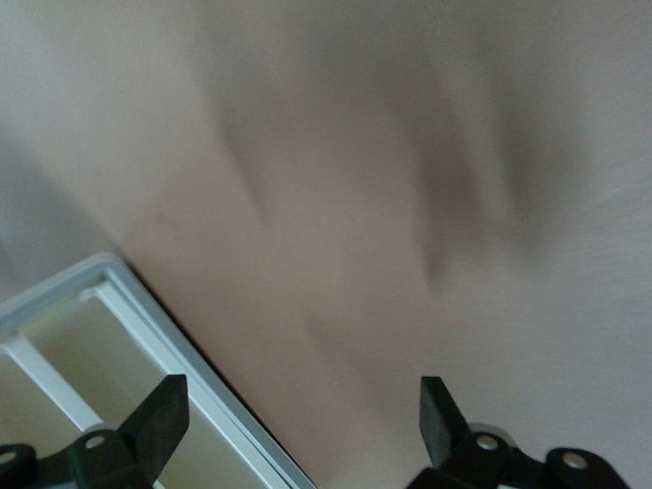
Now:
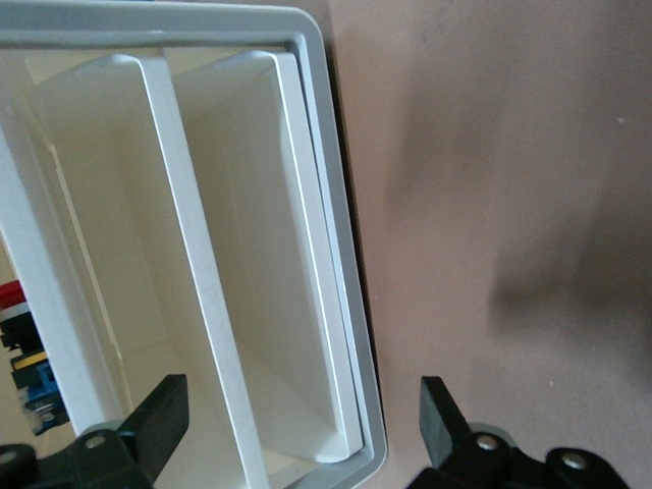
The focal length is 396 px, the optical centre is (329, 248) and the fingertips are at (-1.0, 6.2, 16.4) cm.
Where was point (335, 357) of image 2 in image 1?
[247, 456]
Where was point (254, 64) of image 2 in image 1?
[86, 303]
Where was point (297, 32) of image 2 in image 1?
[104, 266]
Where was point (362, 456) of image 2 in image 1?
out of view
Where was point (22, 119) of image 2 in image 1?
out of view
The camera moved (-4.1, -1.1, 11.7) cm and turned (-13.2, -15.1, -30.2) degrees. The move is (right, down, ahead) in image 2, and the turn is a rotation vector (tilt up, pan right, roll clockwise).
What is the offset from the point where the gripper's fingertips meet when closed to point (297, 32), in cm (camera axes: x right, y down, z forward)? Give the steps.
In image 1: (104, 266)
Lens distortion: small
With the camera's turn undone = (104, 266) rotated by (13.2, 15.1, 30.2) degrees = (258, 96)
Shift in y = 96 - 32 = 64 px
Pixels from centre = 96 - 248 = -152 px
Depth = (focal length * move down - pixels from centre * move ahead) / shift = (396 * (-1.1) - (-152) * 11.7) / 64 = (-435.6 - (-1778.4)) / 64 = 1342.8 / 64 = 21.0 cm
Right of the camera ~ -1.7 cm
Down from the camera ~ -11.7 cm
From the fingertips = (right, down, depth) - fingertips = (-1.7, -11.7, 21.0) - (-1.0, 6.2, 16.4) = (-0.7, -17.9, 4.6) cm
Is that point where the fingertips would close? no
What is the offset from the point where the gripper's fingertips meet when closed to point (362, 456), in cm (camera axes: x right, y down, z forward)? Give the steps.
In image 1: out of view, so can't triangulate
Estimated depth ~ 26.6 cm
Right of the camera = (x - centre x) * depth / focal length = (362 - 329) * 26.6 / 396 = 2.2 cm
Down from the camera = (y - centre y) * depth / focal length = (456 - 248) * 26.6 / 396 = 14.0 cm
From the fingertips = (right, down, depth) - fingertips = (2.2, 14.0, 26.6) - (-1.0, 6.2, 16.4) = (3.2, 7.8, 10.2) cm
Is that point where the fingertips would close? no
